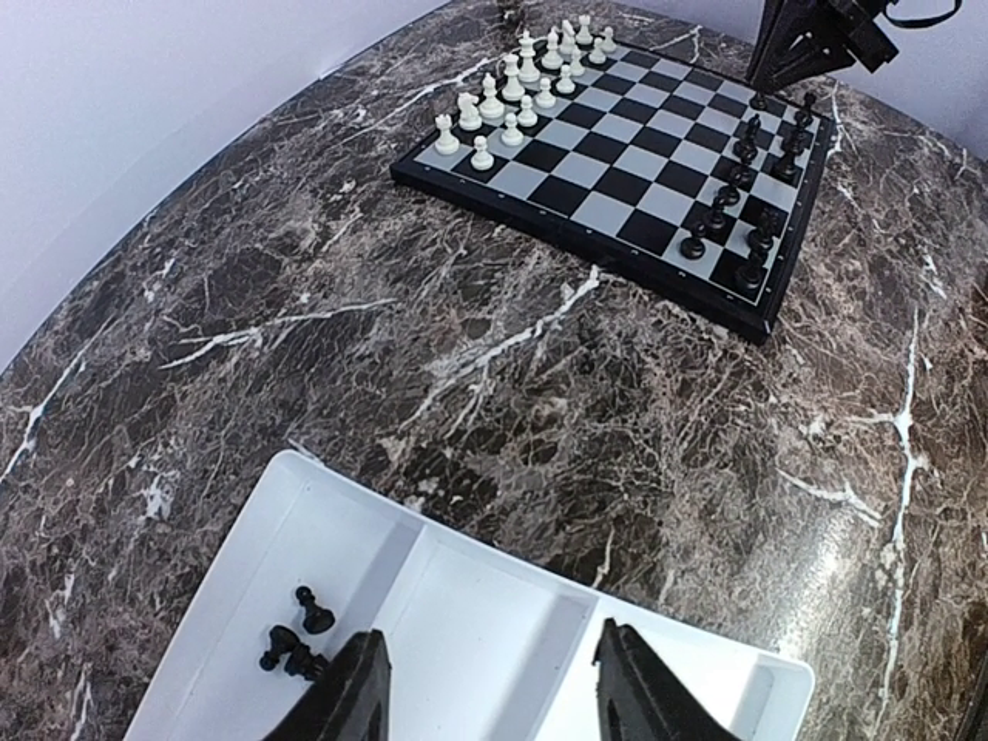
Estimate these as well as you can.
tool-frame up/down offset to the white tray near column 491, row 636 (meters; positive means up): -0.11
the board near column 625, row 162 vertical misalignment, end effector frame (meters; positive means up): +0.08
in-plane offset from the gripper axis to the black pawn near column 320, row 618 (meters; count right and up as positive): [-0.08, -0.11]
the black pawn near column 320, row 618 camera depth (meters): 0.22
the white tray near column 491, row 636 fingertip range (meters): 0.14
